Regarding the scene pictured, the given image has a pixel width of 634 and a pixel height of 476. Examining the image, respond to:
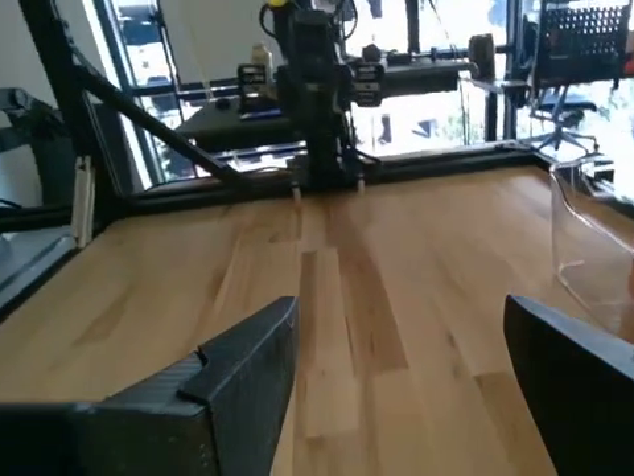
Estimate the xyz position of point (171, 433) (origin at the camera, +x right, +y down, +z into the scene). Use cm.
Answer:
(-1.6, 2.2, 5.1)

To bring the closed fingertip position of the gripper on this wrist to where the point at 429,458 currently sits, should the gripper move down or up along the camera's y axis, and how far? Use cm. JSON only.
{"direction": "down", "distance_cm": 11.5}

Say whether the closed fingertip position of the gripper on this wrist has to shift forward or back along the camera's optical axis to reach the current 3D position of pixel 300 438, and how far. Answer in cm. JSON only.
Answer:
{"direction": "forward", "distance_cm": 17.8}

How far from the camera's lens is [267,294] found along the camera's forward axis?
458mm

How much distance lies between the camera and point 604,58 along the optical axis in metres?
2.071

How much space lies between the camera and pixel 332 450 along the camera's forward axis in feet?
0.895

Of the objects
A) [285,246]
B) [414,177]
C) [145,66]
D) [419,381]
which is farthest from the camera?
[145,66]

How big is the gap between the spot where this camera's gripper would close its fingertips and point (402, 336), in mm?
267

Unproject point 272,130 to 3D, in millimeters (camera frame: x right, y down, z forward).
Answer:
(-103, -262, 1062)

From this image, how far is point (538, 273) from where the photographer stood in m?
0.411

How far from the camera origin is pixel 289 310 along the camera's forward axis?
0.096 metres

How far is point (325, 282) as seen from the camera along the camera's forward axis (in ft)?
1.515

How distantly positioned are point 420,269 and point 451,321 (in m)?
0.099

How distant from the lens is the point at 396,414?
0.943 ft

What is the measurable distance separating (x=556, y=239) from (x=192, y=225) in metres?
0.507

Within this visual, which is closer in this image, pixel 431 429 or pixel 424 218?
pixel 431 429

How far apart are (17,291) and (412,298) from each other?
1.513 ft

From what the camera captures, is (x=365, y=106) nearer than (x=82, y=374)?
No

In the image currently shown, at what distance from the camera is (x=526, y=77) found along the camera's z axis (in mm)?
2216

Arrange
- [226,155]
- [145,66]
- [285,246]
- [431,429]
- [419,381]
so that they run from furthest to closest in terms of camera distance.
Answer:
[145,66] → [226,155] → [285,246] → [419,381] → [431,429]

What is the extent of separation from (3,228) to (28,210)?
1.77 inches

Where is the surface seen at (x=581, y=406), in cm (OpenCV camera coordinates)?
(4.7, 3.0, 7.0)

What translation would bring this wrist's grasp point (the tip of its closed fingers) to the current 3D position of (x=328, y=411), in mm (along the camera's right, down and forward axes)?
(-15, 103, 194)

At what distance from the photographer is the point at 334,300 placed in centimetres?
42.7

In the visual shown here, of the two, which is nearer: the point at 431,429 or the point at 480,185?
the point at 431,429

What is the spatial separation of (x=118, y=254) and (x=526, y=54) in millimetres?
2435

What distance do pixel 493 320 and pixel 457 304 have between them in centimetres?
3.8
